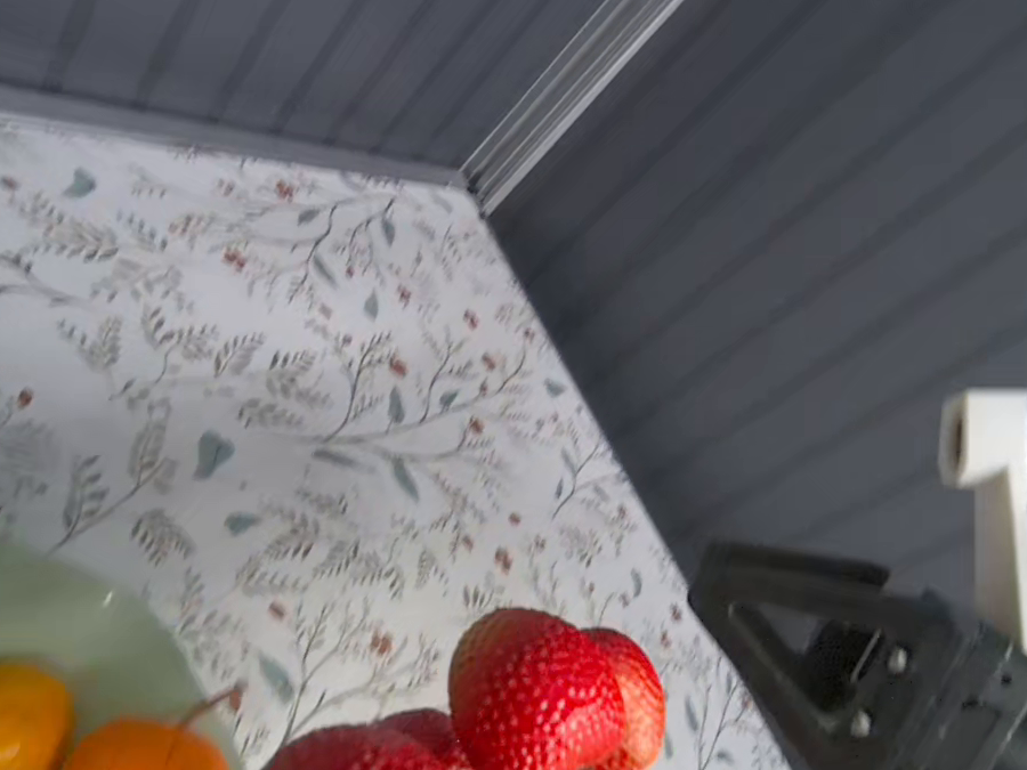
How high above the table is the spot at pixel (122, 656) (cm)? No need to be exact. Its height is 5 cm.
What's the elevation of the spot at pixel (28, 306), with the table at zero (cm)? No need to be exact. It's 0 cm up.
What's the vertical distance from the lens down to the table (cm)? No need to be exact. The camera is at 34 cm.
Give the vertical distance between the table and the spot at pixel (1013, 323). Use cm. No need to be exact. Its height is 31 cm.
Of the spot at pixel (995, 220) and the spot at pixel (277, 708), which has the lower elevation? The spot at pixel (277, 708) is lower.
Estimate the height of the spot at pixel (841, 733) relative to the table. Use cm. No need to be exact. It's 24 cm up.
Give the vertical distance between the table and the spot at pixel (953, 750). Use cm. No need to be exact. Its height is 26 cm.
